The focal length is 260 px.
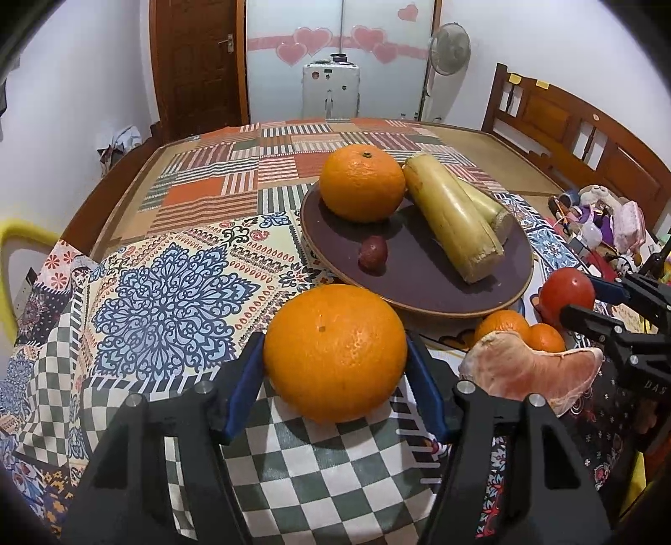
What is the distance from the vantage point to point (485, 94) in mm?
1208

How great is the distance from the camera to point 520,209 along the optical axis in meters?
0.265

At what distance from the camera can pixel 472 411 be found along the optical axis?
0.061 metres

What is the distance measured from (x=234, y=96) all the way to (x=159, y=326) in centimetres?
253.6

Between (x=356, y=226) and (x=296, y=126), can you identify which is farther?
(x=296, y=126)

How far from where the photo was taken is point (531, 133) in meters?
0.968

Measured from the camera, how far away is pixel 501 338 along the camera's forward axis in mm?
95

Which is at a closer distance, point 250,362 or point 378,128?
point 250,362

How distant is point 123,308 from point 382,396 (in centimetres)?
19.2

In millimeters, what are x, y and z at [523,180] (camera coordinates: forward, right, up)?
(826, 786, 378)

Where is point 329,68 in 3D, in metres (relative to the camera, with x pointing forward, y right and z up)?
(1.226, -0.041, 1.233)

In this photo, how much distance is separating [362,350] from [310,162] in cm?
71.9

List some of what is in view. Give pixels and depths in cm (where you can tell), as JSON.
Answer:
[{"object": "large orange", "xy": [336, 352], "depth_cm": 9.0}, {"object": "dark plate", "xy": [424, 289], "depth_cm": 15.6}, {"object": "fan", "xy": [449, 46]}, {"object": "wooden bench", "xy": [579, 143]}]

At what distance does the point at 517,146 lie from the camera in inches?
43.96

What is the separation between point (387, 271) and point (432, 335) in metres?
0.051

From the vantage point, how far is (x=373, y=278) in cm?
15.8

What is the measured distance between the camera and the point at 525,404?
6.0 cm

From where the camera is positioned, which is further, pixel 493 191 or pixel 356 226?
pixel 493 191
